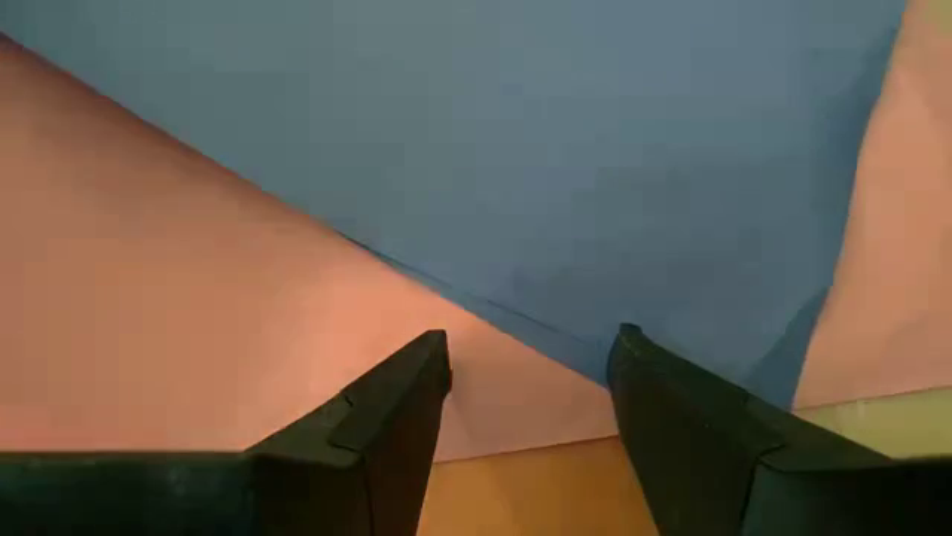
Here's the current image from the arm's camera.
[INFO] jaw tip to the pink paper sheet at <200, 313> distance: 8 centimetres.
